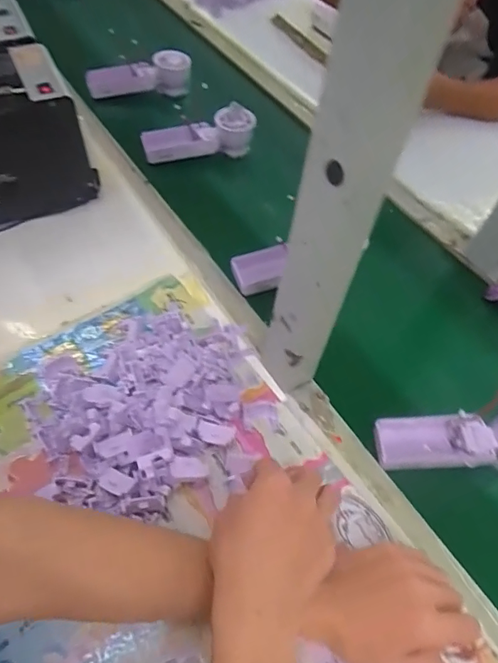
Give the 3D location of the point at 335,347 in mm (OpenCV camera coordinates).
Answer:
(138, 26, 755)

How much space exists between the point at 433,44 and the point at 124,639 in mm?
445

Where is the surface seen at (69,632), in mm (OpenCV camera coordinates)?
(-138, 233, 364)

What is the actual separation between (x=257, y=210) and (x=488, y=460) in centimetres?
54.0

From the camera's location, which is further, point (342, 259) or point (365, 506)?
point (365, 506)

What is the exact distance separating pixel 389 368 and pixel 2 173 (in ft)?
1.971

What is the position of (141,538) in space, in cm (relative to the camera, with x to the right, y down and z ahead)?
(-7.2, 13.8, 31.4)

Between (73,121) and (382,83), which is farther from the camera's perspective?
(73,121)

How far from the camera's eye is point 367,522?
42.3 cm

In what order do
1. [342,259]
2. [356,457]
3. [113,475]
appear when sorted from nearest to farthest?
[342,259] → [113,475] → [356,457]

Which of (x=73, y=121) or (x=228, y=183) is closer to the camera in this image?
(x=73, y=121)

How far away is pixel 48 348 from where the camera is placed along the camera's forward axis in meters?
0.501

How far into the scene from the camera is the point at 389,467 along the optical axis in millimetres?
463

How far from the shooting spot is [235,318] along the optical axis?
578 mm

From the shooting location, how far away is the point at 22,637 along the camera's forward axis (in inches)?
14.19

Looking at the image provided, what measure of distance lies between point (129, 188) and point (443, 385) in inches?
21.52

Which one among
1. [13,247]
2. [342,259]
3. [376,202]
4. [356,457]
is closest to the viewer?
[376,202]

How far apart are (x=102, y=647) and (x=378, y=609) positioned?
0.694 ft

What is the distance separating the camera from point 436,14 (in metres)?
0.218

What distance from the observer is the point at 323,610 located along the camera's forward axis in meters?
0.349

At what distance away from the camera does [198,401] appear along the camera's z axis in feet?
1.510

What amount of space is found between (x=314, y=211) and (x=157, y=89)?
67.7cm

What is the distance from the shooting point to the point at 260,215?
32.52 inches
